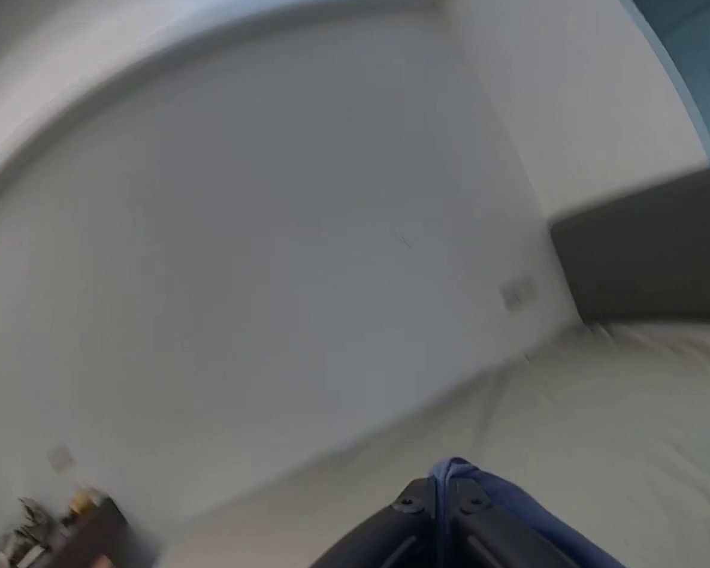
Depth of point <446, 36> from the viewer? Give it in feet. 4.8 ft
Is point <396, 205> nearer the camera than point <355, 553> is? no
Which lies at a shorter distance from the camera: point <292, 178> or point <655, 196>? point <655, 196>
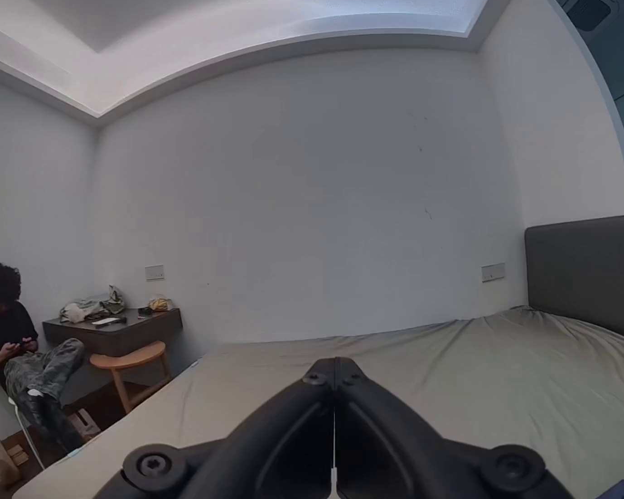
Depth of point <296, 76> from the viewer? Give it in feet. 4.8 ft
